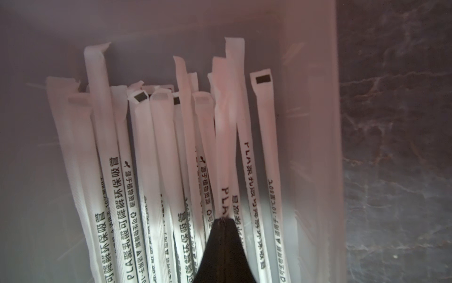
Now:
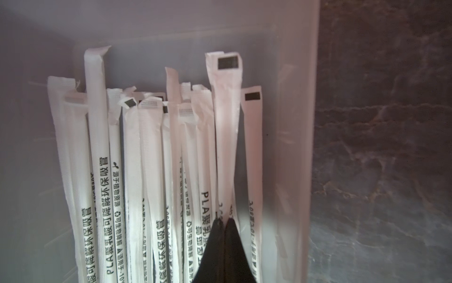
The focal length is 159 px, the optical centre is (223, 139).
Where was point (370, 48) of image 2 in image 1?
[361, 27]
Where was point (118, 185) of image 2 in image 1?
[131, 184]
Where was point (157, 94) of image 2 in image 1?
[166, 86]
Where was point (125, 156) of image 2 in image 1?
[136, 153]
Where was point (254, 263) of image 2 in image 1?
[278, 240]
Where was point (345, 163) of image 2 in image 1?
[350, 133]
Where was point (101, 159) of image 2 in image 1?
[111, 159]
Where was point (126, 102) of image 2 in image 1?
[135, 97]
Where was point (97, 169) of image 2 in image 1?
[108, 171]
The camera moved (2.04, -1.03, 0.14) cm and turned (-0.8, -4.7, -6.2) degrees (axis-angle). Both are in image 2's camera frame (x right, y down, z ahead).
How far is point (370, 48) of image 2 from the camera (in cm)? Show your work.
Match in image 1: (361, 27)
Lens distortion: small, but non-square pixels can throw off triangulation
Depth ≈ 10.2 cm
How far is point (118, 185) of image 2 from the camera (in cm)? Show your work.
Match in image 1: (131, 184)
Lens distortion: small
Corrected for the turn = (131, 184) rotated by (0.8, 4.7, 6.2) degrees = (144, 171)
Shift in x = 144 − 118 = 26 px
Pixels from centre = 144 − 223 = -79 px
Depth = (focal length × move right − pixels from centre × move ahead) ÷ shift = (159 × 2.04 − (-79) × 0.14) ÷ 26 = (324.36 − (-11.06)) ÷ 26 = 335.42 ÷ 26 = 12.9 cm
